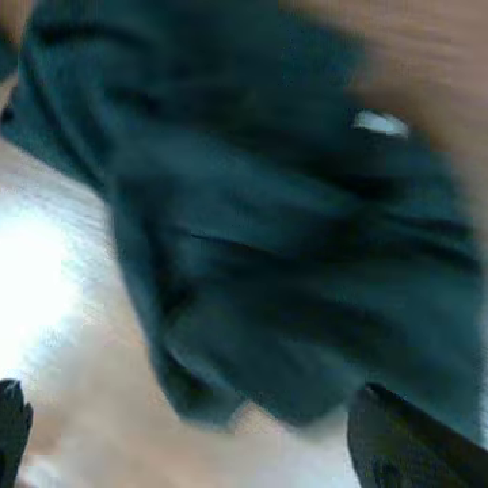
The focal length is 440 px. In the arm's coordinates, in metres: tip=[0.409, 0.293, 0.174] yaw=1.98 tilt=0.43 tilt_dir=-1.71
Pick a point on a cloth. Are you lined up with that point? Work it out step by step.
Cloth: at (297, 248)
Spot straight below the gripper: (299, 246)
Gap right in the image ≈ 0.000 m
Gap up in the image ≈ -0.001 m
Image right, in the arm's axes = (cos(yaw), sin(yaw)) = (cos(1.98), sin(1.98)) = (-0.398, 0.917)
Image up, in the arm's axes = (-sin(yaw), cos(yaw)) = (-0.917, -0.398)
Move = gap right · image right + gap up · image up = 0.000 · (-0.398, 0.917) + (-0.001) · (-0.917, -0.398) = (0.001, 0.000) m
Goal = tip + move = (0.409, 0.293) + (0.001, 0.000) = (0.410, 0.293) m
Distance to move = √(0.001² + 0.000²) = 0.001 m
Lined up (within 0.02 m)? 0.001 < 0.02, so yes
